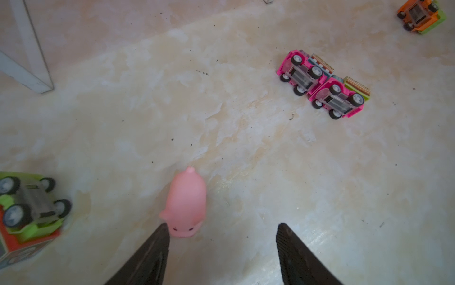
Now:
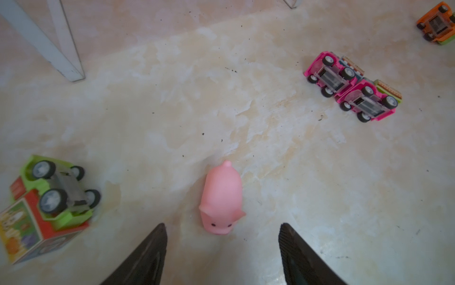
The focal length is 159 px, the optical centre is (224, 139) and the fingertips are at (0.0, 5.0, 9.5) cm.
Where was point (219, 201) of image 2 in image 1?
[180, 207]
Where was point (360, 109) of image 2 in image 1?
[331, 106]
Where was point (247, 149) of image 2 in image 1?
[216, 152]
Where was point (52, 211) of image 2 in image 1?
[15, 225]
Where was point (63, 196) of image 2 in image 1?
[25, 210]
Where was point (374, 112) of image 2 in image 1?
[343, 110]
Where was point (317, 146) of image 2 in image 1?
[286, 146]
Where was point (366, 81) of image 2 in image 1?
[334, 79]
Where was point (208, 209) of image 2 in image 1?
[168, 215]
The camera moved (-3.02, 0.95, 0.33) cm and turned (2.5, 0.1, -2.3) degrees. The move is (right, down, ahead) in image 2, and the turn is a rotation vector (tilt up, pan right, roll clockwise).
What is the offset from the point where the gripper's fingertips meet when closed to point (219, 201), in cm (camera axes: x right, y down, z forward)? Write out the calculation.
In image 1: (180, 207)
Lens distortion: small
With the camera's turn undone = (180, 207) rotated by (-2.5, -0.1, 2.3) degrees = (176, 214)
Shift in x = 176 - 219 = -43 px
Pixels from centre = 176 - 224 = -48 px
Depth = (focal length * move right - pixels from centre * move ahead) / shift = (159 * (-3.02) - (-48) * 0.33) / (-43) = (-480.18 - (-15.84)) / (-43) = -464.34 / (-43) = 10.8 cm
Right of the camera ≈ -0.3 cm
Down from the camera ≈ 3.9 cm
Offset = (right, down, depth) - fingertips = (-0.3, 3.9, 10.8) - (0.0, 5.0, 9.5) = (-0.3, -1.1, 1.3) cm
Between the fingers? no
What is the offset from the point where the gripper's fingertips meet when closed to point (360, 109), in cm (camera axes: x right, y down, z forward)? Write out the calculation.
In image 1: (331, 106)
Lens distortion: small
With the camera's turn undone = (331, 106) rotated by (-2.5, -0.1, 2.3) degrees = (331, 117)
Shift in x = 331 - 360 = -29 px
Pixels from centre = 331 - 224 = 107 px
Depth = (focal length * move right - pixels from centre * move ahead) / shift = (159 * (-3.02) - 107 * 0.33) / (-29) = (-480.18 - 35.31) / (-29) = -515.49 / (-29) = 17.8 cm
Right of the camera ≈ 15.3 cm
Down from the camera ≈ -3.2 cm
Offset = (right, down, depth) - fingertips = (15.3, -3.2, 17.8) - (0.0, 5.0, 9.5) = (15.3, -8.2, 8.3) cm
Between the fingers? no
